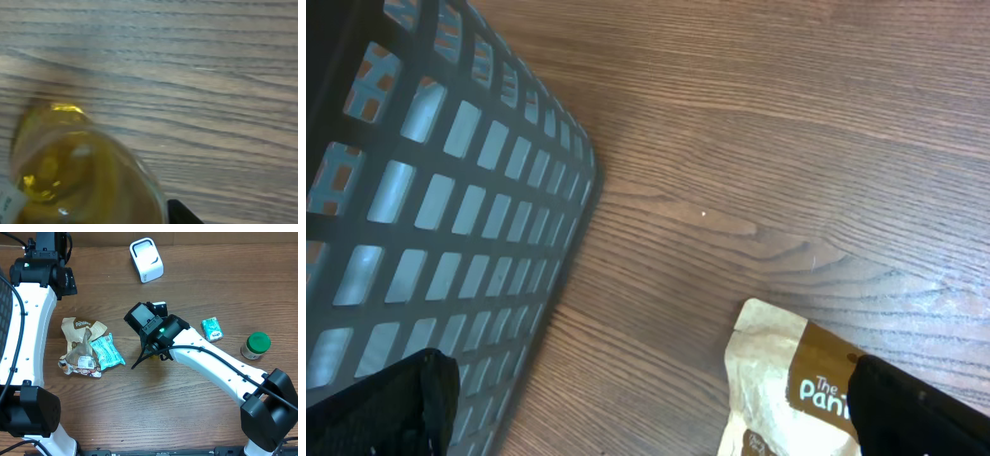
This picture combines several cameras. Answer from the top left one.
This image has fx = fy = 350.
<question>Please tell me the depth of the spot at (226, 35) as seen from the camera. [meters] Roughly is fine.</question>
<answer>Seen from the camera, the spot at (226, 35) lies at a depth of 0.22 m.</answer>
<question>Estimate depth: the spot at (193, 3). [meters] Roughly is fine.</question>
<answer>By my estimate, the spot at (193, 3) is 0.21 m from the camera.</answer>
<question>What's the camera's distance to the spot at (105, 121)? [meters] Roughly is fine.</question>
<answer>The camera sees the spot at (105, 121) at a depth of 0.20 m.</answer>
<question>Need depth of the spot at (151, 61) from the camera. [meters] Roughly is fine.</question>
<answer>The depth of the spot at (151, 61) is 0.21 m.</answer>
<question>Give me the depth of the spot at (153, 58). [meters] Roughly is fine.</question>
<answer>The range from the camera to the spot at (153, 58) is 0.21 m.</answer>
